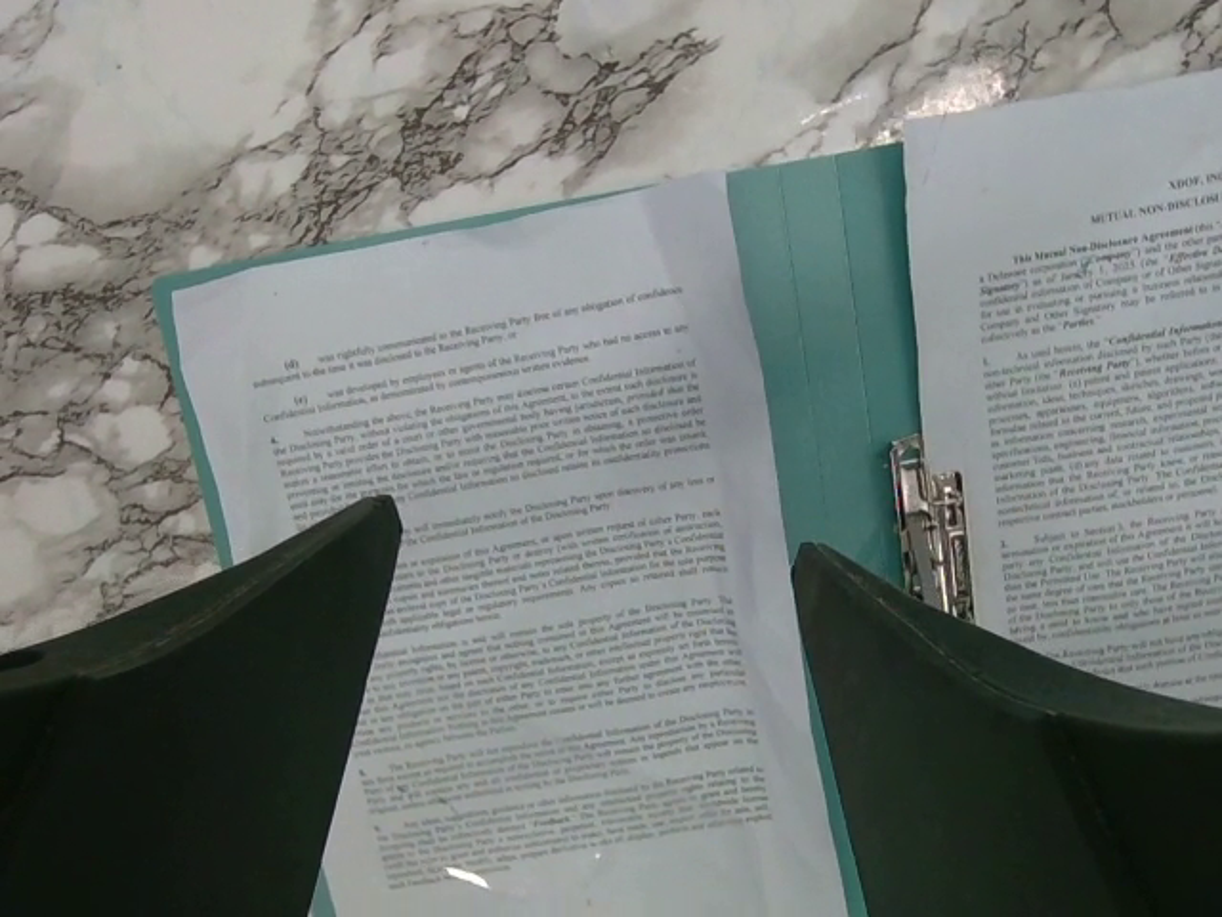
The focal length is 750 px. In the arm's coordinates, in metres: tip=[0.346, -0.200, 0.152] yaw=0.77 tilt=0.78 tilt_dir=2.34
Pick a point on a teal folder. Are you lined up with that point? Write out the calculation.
Teal folder: pixel (821, 237)
Where the gripper would land, going straight down: (600, 484)
Gap right in the picture ≈ 0.080 m
Gap up in the picture ≈ 0.090 m
Picture right, in the arm's axes = (cos(yaw), sin(yaw)) = (cos(0.77), sin(0.77)) = (0.718, 0.696)
Picture up, in the arm's axes = (-sin(yaw), cos(yaw)) = (-0.696, 0.718)
Move = gap right * picture right + gap up * picture up = 0.080 * (0.718, 0.696) + 0.090 * (-0.696, 0.718) = (-0.005, 0.120) m
Target = tip + move = (0.346, -0.200) + (-0.005, 0.120) = (0.341, -0.080) m
Distance to move = sqrt((-0.005)^2 + 0.120^2) = 0.120 m
Lined up (within 0.02 m)? 0.120 >= 0.02, so no
